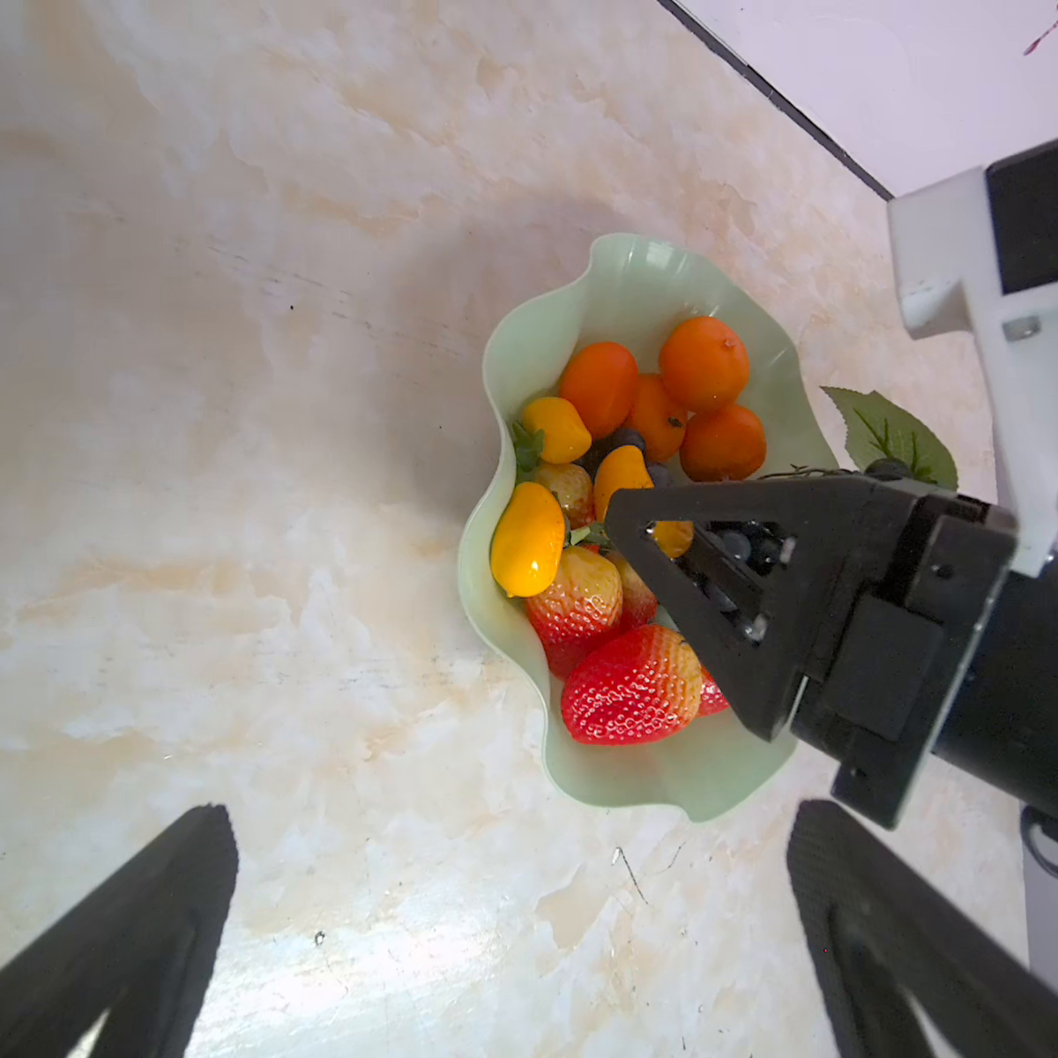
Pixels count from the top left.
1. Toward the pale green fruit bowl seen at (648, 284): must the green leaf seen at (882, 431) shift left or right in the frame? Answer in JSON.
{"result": "left"}
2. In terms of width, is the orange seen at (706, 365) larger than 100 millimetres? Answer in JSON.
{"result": false}
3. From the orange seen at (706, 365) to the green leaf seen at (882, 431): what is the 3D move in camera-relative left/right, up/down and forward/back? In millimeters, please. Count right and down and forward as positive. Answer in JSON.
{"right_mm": 89, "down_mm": 26, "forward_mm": 15}
